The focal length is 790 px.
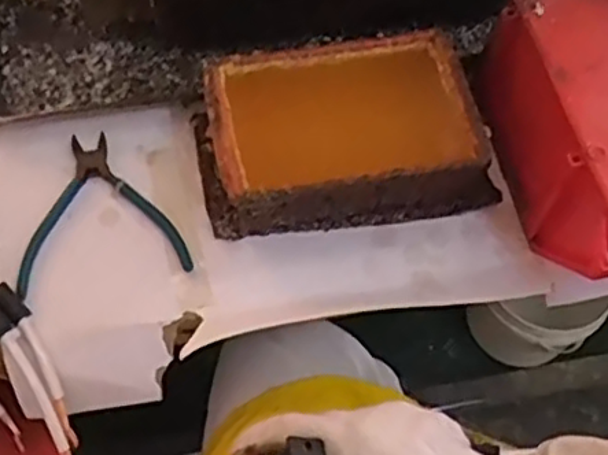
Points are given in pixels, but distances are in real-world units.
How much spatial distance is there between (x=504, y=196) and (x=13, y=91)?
42.2 centimetres

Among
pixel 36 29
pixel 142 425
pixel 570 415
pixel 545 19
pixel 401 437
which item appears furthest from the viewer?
pixel 570 415

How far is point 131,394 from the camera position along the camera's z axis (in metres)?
0.584

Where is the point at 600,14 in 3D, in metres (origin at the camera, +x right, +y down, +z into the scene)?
(0.225, -0.162, 0.598)

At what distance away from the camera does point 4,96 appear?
67.4cm

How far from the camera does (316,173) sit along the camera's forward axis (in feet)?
2.136

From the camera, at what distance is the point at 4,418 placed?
59.5 centimetres

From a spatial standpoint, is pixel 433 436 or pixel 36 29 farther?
pixel 36 29

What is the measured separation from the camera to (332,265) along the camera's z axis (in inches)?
24.05

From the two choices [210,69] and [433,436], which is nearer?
[433,436]

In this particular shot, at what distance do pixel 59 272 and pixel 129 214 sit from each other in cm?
6.9

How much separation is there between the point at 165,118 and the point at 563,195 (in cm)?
33.1

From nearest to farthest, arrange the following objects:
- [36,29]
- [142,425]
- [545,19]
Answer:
1. [545,19]
2. [36,29]
3. [142,425]

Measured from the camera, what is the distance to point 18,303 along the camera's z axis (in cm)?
58.0

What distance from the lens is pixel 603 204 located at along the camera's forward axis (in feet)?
1.731

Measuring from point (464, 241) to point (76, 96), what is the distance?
0.349 m

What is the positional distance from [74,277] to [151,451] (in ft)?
1.981

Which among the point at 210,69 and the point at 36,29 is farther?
the point at 36,29

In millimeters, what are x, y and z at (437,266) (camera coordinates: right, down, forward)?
(103, 30, 611)

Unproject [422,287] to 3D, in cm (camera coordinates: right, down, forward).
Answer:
(8.9, 4.5, 59.7)

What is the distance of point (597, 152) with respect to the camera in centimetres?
53.8

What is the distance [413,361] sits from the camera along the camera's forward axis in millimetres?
1436

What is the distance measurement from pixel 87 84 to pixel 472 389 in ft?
2.612
